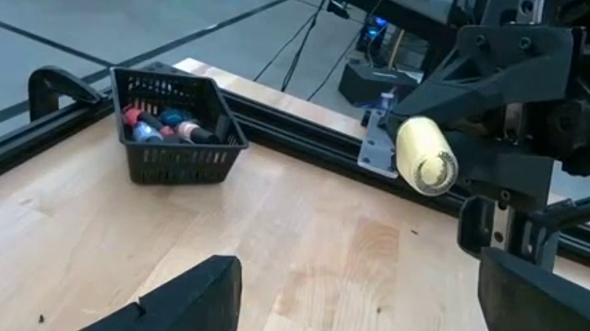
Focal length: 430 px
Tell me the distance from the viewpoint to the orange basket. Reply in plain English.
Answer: I don't see the orange basket anywhere in the frame.
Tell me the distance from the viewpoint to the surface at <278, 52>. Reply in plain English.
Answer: Approximately 350.6 centimeters.
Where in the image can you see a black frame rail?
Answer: <288, 138>
